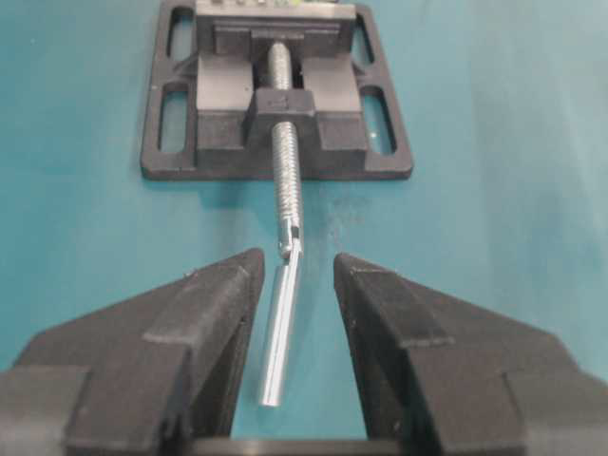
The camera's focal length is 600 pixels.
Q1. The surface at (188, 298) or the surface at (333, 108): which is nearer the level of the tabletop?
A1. the surface at (333, 108)

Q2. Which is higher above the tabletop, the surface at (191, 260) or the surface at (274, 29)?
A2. the surface at (274, 29)

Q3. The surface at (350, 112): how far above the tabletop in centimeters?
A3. about 2.8 cm

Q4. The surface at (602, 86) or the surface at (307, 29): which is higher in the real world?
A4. the surface at (307, 29)

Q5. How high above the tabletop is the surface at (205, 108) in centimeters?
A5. about 3.0 cm

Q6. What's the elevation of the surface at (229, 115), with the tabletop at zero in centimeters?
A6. about 2.9 cm

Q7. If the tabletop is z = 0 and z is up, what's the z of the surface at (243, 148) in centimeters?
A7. about 2.7 cm

